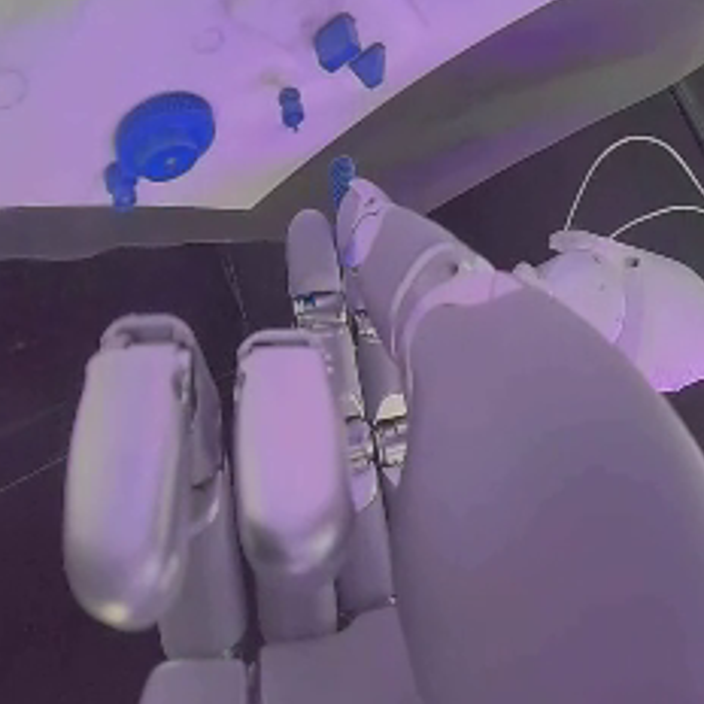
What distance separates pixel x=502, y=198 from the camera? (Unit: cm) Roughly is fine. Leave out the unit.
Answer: 68
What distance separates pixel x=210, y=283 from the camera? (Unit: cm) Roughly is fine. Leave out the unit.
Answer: 98
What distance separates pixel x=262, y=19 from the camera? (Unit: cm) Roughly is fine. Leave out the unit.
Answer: 19
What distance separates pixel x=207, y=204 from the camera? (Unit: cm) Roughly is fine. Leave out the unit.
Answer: 37
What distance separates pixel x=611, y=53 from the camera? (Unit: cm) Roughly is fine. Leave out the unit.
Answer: 34
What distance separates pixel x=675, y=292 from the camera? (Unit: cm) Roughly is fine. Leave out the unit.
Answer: 27
